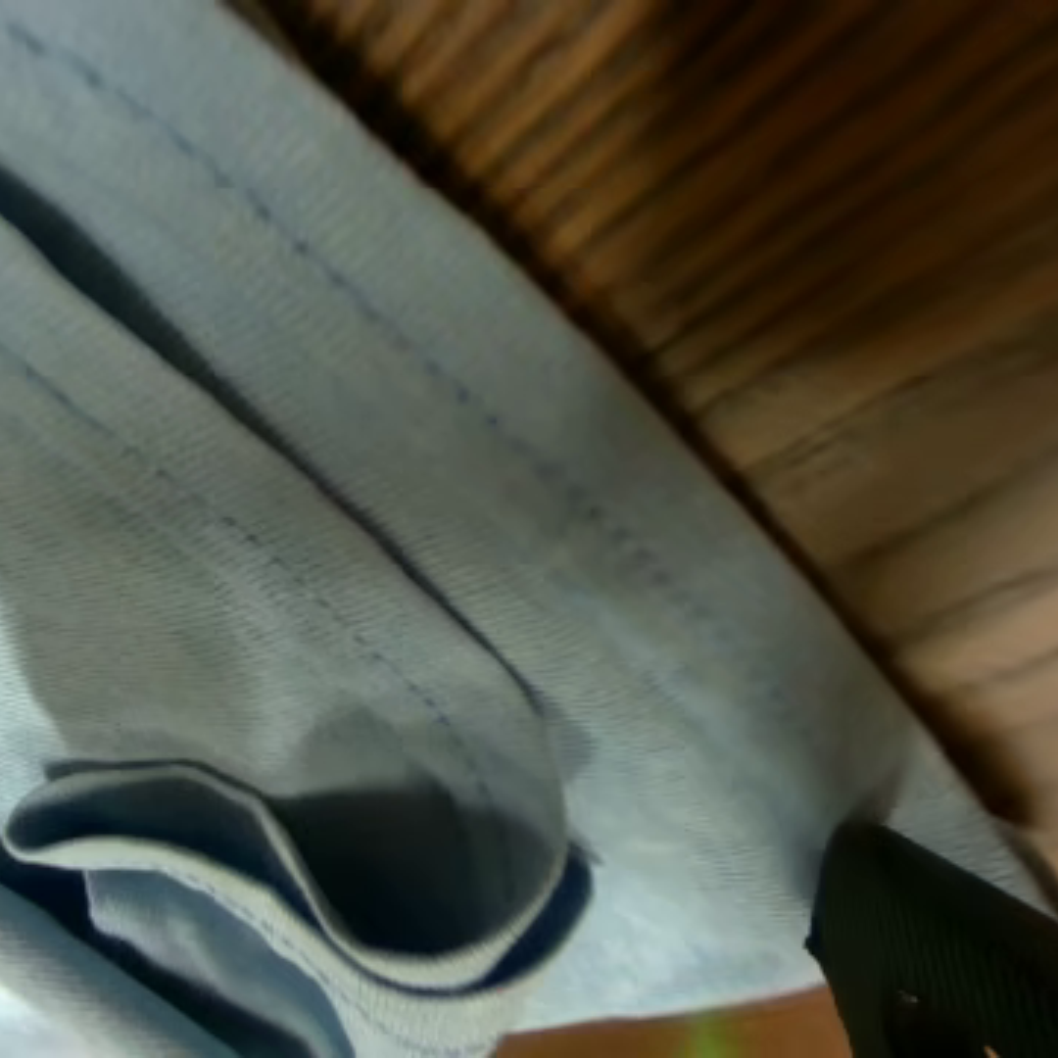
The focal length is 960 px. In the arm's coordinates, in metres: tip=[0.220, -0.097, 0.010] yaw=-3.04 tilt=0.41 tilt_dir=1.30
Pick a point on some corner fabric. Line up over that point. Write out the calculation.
Corner fabric: pixel (163, 545)
Going straight down, the gripper lands at: (406, 795)
Error right in the picture ≈ -0.023 m
Error up in the picture ≈ 0.029 m
Picture right, in the arm's axes = (cos(yaw), sin(yaw)) = (cos(-3.04), sin(-3.04)) = (-0.995, -0.101)
Picture up, in the arm's axes = (-sin(yaw), cos(yaw)) = (0.101, -0.995)
Move = error right · picture right + error up · picture up = -0.023 · (-0.995, -0.101) + 0.029 · (0.101, -0.995) = (0.026, -0.027) m
New position = tip + move = (0.220, -0.097) + (0.026, -0.027) = (0.246, -0.124) m
Length of the move = √(0.026² + (-0.027)²) = 0.037 m
Lined up before the move (within 0.02 m)? 0.037 ≥ 0.02, so no
